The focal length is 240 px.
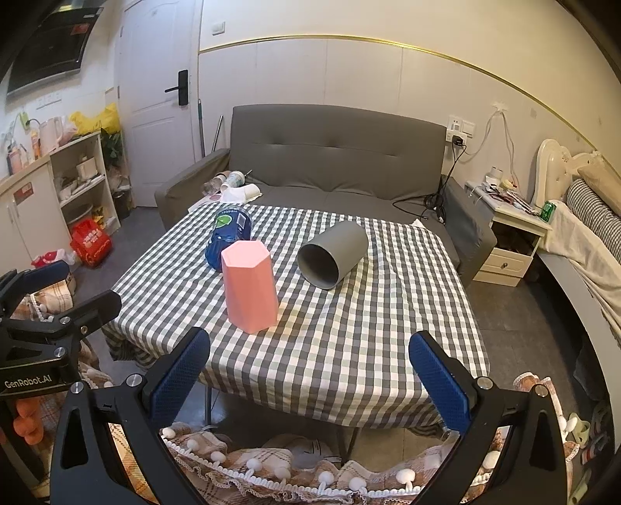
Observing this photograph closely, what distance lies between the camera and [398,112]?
1029 mm

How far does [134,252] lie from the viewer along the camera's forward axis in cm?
121.3

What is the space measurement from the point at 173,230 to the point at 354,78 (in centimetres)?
114.7

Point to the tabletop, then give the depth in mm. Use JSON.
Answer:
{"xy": [349, 342], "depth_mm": 270}

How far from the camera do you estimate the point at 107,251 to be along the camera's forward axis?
3.793 ft

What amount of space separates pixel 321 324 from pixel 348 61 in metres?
1.289

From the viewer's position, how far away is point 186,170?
1.001m

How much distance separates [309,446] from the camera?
0.359m

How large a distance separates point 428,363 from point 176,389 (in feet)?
0.330

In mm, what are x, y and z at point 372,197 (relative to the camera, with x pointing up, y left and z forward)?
(321, -312, 1159)

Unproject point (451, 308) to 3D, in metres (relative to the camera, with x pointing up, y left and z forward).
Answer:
(-0.072, -0.213, 0.313)

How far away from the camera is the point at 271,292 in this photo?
0.859ft

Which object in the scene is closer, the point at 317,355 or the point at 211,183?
the point at 317,355

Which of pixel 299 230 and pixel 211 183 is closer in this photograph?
pixel 299 230

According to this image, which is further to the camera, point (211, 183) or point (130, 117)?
point (130, 117)

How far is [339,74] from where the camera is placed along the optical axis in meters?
0.966

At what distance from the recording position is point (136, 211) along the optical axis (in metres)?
1.670

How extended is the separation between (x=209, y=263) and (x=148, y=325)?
132 millimetres
